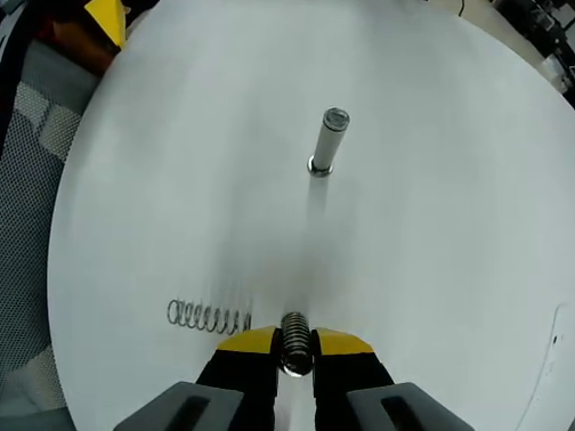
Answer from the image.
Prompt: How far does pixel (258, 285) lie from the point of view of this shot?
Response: 14.2cm.

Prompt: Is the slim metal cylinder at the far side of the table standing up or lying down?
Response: Standing upright

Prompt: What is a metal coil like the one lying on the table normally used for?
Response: Pushing back when it's compressed

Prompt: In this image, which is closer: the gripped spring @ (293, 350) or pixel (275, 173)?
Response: The gripped spring @ (293, 350).

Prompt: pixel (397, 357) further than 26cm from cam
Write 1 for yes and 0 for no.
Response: 0

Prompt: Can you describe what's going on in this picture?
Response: A gripper with yellow-tipped fingers is holding a small metal part with a coiled look above a white, rounded tabletop. A loose coil spring lies on the table nearby, and a slim metal cylinder stands farther away. Dark mesh fabric and some other items can be seen around the table's edges.

